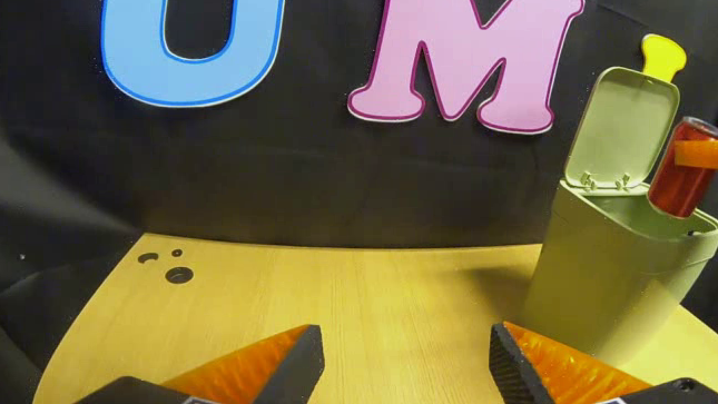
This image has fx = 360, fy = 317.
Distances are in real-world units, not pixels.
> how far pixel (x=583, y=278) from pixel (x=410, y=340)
26.6 centimeters
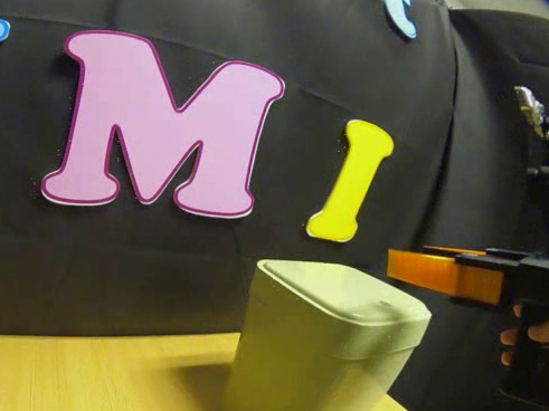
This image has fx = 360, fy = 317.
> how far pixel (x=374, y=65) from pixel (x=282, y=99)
23.1 centimeters
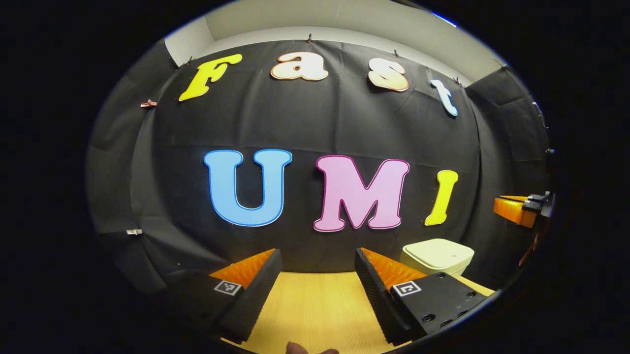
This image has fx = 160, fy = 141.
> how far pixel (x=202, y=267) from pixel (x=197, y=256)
8.5 centimeters
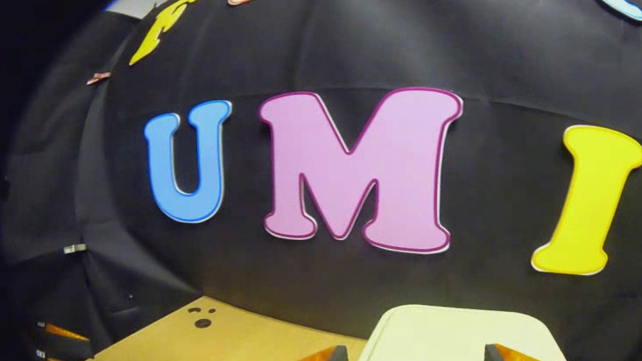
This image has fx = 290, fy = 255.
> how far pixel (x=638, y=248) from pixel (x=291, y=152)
67.4 centimeters
